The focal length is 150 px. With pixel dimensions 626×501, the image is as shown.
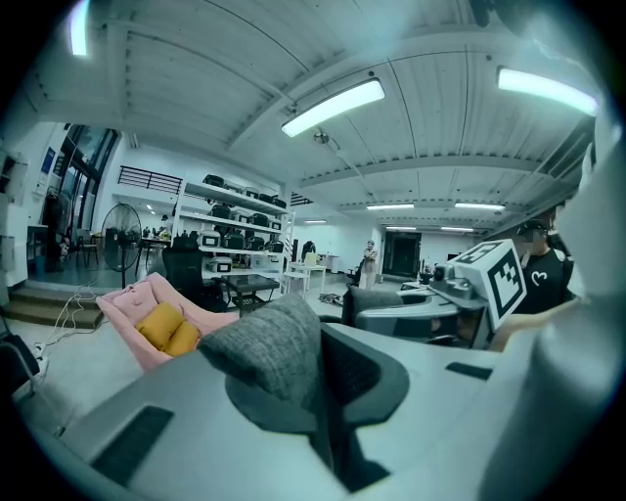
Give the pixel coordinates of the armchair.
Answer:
[147,314]

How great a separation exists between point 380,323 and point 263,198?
288.3 centimetres

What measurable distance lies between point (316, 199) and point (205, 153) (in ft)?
10.096

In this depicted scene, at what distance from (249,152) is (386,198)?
3751 millimetres

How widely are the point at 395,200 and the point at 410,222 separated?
1987 millimetres

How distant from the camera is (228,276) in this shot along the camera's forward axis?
6.293 feet

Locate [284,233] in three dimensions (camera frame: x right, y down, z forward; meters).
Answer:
(-0.558, -0.326, 2.871)

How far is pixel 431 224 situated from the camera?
4804 mm

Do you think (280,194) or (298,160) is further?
(280,194)

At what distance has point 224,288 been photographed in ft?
7.454

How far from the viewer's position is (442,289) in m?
0.159

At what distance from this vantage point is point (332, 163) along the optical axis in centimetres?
274.2

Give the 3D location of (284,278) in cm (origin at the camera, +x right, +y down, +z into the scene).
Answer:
(-58.4, 59.2, 299.0)

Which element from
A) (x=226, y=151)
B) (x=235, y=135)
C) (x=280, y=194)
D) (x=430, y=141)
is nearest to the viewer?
(x=430, y=141)

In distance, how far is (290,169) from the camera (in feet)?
10.316

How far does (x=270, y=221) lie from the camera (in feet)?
9.069

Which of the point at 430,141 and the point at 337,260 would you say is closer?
the point at 430,141

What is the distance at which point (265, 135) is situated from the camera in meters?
2.015
